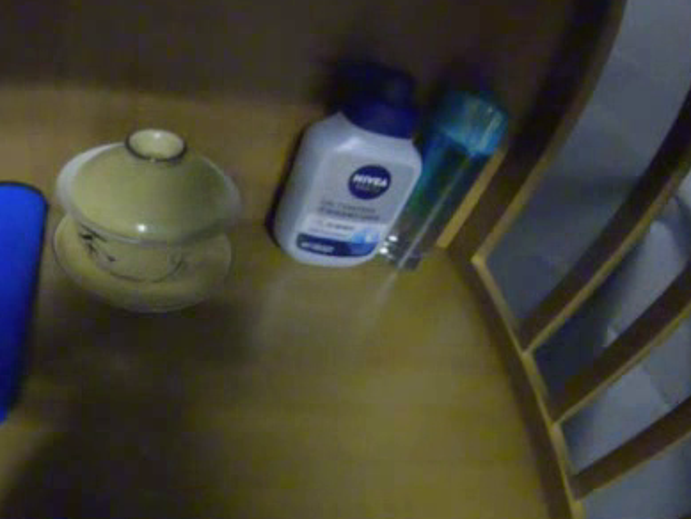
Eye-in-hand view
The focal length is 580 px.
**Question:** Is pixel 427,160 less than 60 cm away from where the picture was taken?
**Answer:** yes

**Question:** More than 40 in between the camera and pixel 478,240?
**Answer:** no

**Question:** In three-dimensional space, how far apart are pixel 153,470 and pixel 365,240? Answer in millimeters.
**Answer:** Around 194 mm, point to point.

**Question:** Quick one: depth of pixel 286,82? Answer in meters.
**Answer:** It's about 0.295 m away.

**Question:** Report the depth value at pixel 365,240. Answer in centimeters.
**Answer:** I'd say 34.7 cm.

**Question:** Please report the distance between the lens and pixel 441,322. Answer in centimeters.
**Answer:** About 36.8 cm from the camera.

